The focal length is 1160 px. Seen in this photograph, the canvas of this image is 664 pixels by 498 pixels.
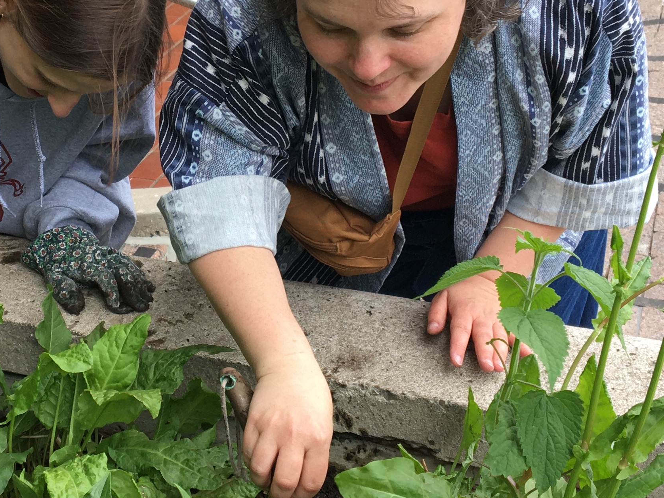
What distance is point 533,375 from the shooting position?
1.57 meters

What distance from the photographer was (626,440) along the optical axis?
1416 mm

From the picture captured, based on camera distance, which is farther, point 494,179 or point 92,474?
point 494,179

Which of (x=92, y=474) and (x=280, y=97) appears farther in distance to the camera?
(x=280, y=97)

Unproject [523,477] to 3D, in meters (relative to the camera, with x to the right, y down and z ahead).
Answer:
(0.25, 0.30, 1.55)

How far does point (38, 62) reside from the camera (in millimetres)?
2115

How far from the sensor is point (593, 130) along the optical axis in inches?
76.3

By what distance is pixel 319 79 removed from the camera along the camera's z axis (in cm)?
186

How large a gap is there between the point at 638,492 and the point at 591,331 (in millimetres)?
406

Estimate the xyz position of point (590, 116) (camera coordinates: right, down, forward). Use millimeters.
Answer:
(404, -209, 1903)

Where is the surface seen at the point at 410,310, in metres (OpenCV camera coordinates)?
(0.13, 0.10, 1.94)

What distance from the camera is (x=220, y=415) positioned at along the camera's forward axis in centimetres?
175

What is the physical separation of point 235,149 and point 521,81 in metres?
0.45

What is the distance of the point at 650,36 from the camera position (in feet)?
18.5

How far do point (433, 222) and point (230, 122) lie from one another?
606 mm

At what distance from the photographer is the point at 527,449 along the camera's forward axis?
1295 mm

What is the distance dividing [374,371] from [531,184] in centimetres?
47

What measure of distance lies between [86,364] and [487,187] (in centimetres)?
77

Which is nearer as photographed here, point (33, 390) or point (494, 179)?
point (33, 390)

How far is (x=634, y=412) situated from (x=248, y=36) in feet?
2.58

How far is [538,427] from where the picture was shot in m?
1.31
